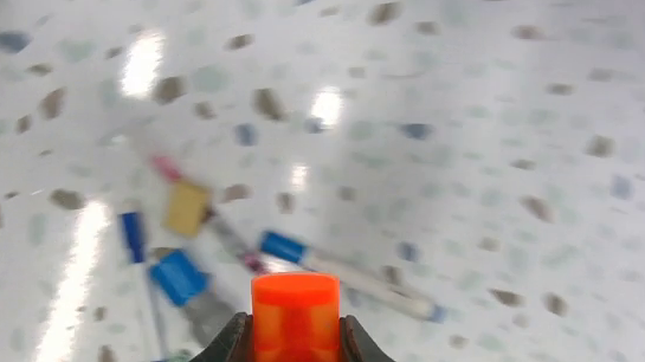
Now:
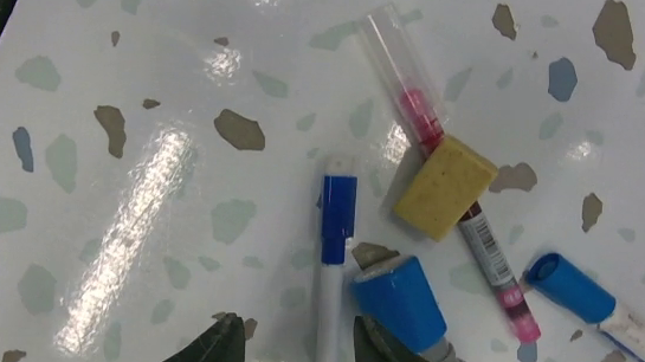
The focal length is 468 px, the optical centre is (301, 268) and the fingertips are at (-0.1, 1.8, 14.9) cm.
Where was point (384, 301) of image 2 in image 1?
[161, 276]
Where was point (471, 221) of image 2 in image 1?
[212, 222]
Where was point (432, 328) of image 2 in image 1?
[193, 285]
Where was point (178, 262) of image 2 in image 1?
[47, 282]
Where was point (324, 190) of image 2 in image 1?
[123, 222]
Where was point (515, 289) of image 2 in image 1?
[248, 255]
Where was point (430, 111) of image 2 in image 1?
[175, 166]
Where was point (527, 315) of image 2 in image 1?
[260, 268]
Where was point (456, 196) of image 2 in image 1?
[190, 211]
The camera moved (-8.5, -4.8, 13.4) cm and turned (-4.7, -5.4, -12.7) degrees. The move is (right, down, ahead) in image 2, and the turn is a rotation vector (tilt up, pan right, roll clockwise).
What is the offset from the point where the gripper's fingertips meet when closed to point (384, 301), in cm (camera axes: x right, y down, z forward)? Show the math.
In image 1: (161, 276)
Lens distortion: small
Without the rotation = (161, 276) rotated by (4.7, 5.4, 12.7) degrees = (213, 212)
Parallax in x = 213 - 384 = -171 px
Pixels from centre = 213 - 301 = -88 px
Depth = (focal length * move right - pixels from centre * move ahead) / parallax = (468 * (-8.5) - (-88) * 13.4) / (-171) = (-3978 - (-1179.2)) / (-171) = -2798.8 / (-171) = 16.4 cm
Right of the camera = (x - centre x) * depth / focal length = (384 - 301) * 16.4 / 468 = 2.9 cm
Down from the camera = (y - centre y) * depth / focal length = (301 - 268) * 16.4 / 468 = 1.2 cm
From the fingertips = (right, down, depth) - fingertips = (2.9, 1.2, 16.4) - (-0.1, 1.8, 14.9) = (3.0, -0.6, 1.5) cm
Between the fingers? maybe
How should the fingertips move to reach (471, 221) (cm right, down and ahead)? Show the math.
In image 1: (212, 222)
Lens distortion: small
Without the rotation = (212, 222) rotated by (4.7, 5.4, 12.7) degrees = (272, 170)
Parallax in x = 272 - 471 = -199 px
Pixels from centre = 272 - 301 = -29 px
Depth = (focal length * move right - pixels from centre * move ahead) / parallax = (468 * (-8.5) - (-29) * 13.4) / (-199) = (-3978 - (-388.6)) / (-199) = -3589.4 / (-199) = 18.0 cm
Right of the camera = (x - centre x) * depth / focal length = (471 - 301) * 18.0 / 468 = 6.5 cm
Down from the camera = (y - centre y) * depth / focal length = (221 - 268) * 18.0 / 468 = -1.8 cm
From the fingertips = (right, down, depth) - fingertips = (6.5, -1.8, 18.0) - (-0.1, 1.8, 14.9) = (6.6, -3.6, 3.1) cm
Between the fingers? no
